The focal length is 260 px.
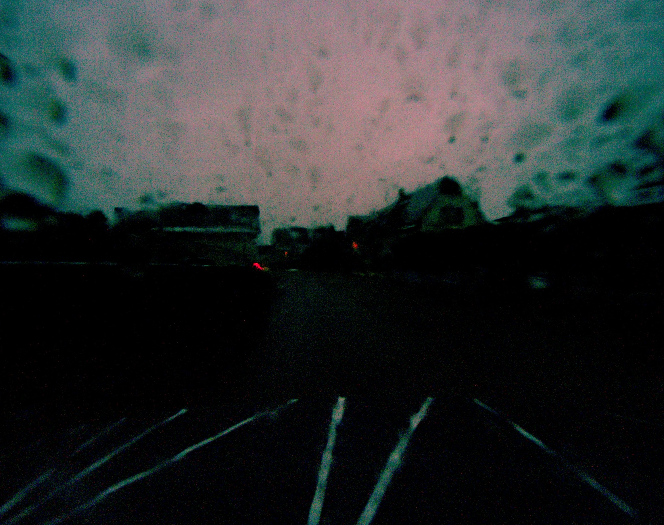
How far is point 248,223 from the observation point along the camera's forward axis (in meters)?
33.4

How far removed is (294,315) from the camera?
8909mm

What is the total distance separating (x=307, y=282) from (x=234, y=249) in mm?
12908

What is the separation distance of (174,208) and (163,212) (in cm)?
260

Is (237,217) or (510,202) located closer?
(510,202)

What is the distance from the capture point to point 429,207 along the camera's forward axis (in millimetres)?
21282

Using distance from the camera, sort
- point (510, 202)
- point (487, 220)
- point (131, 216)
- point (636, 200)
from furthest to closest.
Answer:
point (131, 216)
point (510, 202)
point (487, 220)
point (636, 200)

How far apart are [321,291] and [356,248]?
24838mm

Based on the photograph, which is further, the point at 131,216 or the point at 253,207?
the point at 131,216

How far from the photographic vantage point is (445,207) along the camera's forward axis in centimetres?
2134

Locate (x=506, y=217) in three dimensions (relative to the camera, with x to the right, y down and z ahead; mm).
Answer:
(29946, -7674, 43824)

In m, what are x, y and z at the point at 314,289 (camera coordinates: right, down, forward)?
(-1.21, 1.83, 17.83)

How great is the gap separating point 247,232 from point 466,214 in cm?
2398

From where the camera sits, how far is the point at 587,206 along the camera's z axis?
112ft

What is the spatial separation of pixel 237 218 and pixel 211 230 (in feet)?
12.9

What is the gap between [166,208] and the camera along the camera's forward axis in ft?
110

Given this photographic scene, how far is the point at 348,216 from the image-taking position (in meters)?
63.9

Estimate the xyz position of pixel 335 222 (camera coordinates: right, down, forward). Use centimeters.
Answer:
(66, -733, 4898)

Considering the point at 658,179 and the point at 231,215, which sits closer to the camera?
the point at 658,179

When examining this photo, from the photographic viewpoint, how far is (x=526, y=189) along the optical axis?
2463cm

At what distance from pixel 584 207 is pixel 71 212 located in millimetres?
56028

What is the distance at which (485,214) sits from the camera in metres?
21.6

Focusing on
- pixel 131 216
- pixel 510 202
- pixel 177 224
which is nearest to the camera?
pixel 510 202
